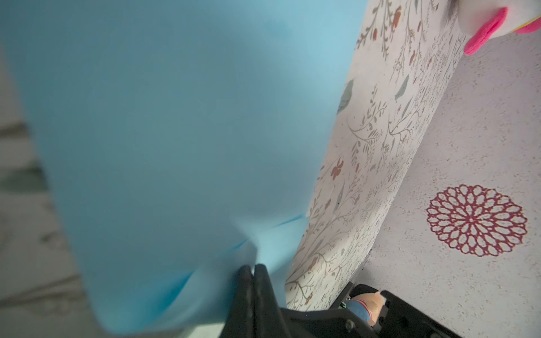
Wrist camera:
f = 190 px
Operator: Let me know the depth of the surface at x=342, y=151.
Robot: The camera is 13.2 centimetres from the surface at x=342, y=151.
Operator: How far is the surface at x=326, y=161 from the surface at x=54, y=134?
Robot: roughly 11.8 centimetres
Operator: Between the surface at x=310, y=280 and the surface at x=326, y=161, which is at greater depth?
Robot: I'd go with the surface at x=310, y=280.
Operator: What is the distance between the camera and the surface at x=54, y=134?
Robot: Around 3.3 centimetres.
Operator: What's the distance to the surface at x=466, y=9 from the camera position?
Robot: The depth is 18.8 centimetres.
